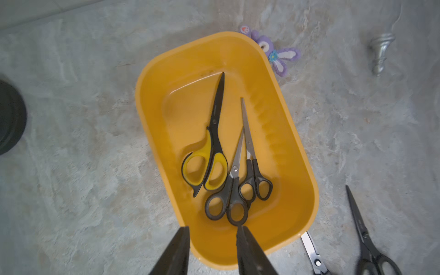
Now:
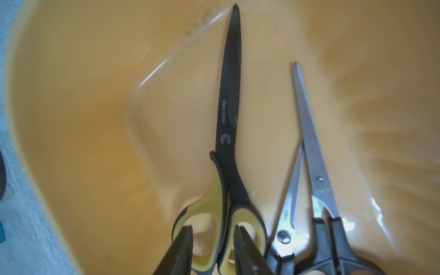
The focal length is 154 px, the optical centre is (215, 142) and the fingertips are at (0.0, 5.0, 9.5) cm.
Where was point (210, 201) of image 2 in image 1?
[205, 149]
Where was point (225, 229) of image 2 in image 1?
[210, 163]
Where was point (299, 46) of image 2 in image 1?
[244, 92]
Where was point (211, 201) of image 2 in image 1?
[205, 149]
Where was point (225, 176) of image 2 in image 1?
[213, 139]
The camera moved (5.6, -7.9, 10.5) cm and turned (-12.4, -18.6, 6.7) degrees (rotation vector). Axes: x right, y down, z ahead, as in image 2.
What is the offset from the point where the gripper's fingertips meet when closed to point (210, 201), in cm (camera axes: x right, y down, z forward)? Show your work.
In image 1: (205, 149)
Lens distortion: small
With the camera's turn undone = (205, 149) rotated by (12.4, 18.6, -6.7) degrees = (255, 113)
Disparity in y = 113 - 201 = -88 px
Pixels from centre = 113 - 142 = -29 px
Depth = (focal length × move down - pixels from centre × move ahead) / disparity = (154 × (-7.9) - (-29) × 10.5) / (-88) = (-1216.6 - (-304.5)) / (-88) = -912.1 / (-88) = 10.4 cm
Right of the camera ≈ -0.3 cm
Down from the camera ≈ 3.7 cm
From the fingertips = (right, down, depth) - fingertips = (-0.3, 3.7, 10.4) - (0.0, 5.0, 9.5) = (-0.3, -1.3, 0.9) cm
Between the fingers? maybe
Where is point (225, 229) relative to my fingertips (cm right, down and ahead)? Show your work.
In image 1: (210, 163)
Lens distortion: small
With the camera's turn undone = (210, 163) rotated by (12.4, 18.6, -6.7) degrees = (262, 127)
Disparity in y = 127 - 229 = -102 px
Pixels from centre = 127 - 142 = -15 px
Depth = (focal length × move down - pixels from centre × move ahead) / disparity = (154 × (-7.9) - (-15) × 10.5) / (-102) = (-1216.6 - (-157.5)) / (-102) = -1059.1 / (-102) = 10.4 cm
Right of the camera ≈ 0.7 cm
Down from the camera ≈ 5.5 cm
From the fingertips = (right, down, depth) - fingertips = (0.7, 5.5, 10.4) - (0.0, 5.0, 9.5) = (0.7, 0.5, 0.9) cm
Between the fingers? maybe
